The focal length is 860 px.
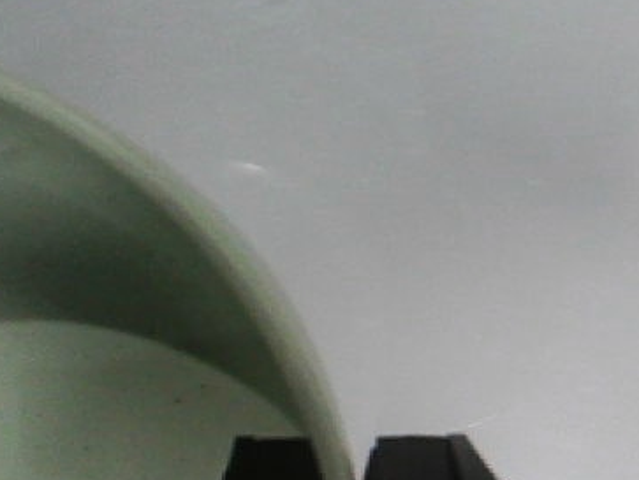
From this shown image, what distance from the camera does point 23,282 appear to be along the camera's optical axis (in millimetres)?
163

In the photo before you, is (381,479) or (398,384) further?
(398,384)

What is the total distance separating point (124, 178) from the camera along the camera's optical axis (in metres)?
0.22

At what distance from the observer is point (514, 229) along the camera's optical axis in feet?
0.70

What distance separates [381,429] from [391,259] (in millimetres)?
43

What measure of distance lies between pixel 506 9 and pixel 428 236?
58mm

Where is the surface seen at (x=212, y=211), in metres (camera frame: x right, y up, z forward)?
(-0.027, 0.007, 0.217)

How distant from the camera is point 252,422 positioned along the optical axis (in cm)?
16.5

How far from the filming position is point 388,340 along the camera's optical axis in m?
0.22

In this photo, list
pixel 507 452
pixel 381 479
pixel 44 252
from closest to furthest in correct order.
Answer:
1. pixel 381 479
2. pixel 44 252
3. pixel 507 452

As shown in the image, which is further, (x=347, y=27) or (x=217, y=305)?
(x=347, y=27)

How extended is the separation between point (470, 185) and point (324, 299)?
0.05 m

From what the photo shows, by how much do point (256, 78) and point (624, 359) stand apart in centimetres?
11.4

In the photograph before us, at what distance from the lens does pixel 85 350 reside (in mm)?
166

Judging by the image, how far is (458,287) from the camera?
214mm

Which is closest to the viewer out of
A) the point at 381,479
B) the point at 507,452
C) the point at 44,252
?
the point at 381,479

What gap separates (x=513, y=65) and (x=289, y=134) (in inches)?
2.25

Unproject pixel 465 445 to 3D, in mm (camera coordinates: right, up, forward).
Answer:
(19, -26, 110)

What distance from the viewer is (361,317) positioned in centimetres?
21.6

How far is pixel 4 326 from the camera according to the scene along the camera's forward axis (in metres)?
0.17

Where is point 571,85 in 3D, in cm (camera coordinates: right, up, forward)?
(6.1, 3.7, 21.1)

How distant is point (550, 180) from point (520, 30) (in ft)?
0.12
